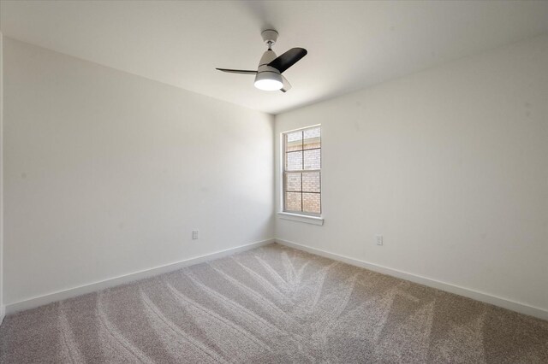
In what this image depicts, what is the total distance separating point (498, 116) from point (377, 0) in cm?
163

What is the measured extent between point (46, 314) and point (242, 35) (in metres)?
3.00

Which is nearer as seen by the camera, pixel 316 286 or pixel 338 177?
pixel 316 286

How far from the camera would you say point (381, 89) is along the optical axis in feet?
9.93

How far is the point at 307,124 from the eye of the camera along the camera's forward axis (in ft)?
12.8

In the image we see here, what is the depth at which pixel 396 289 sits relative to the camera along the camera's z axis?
260 cm

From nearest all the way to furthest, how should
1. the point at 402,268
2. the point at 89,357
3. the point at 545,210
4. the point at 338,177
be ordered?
the point at 89,357, the point at 545,210, the point at 402,268, the point at 338,177

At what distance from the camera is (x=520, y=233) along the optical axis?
84.7 inches

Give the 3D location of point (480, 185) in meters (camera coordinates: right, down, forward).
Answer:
(2.02, 0.04, 2.34)

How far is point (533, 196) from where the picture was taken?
2.08 meters

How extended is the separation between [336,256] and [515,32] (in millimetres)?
3012

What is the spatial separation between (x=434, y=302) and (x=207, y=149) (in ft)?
10.6

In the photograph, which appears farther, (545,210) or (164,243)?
(164,243)

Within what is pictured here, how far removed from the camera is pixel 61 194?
237 centimetres

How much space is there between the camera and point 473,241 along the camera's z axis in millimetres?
2393

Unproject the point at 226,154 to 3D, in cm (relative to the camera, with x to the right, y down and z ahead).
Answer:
(-74, -43, 372)

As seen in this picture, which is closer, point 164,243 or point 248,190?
point 164,243

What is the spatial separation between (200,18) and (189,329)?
96.8 inches

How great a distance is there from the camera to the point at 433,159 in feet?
8.61

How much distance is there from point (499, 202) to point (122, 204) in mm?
3892

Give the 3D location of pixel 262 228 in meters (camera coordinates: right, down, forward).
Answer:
(-0.20, 0.83, 4.24)

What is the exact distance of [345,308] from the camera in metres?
2.23

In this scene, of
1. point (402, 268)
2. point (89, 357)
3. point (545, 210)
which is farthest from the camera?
point (402, 268)
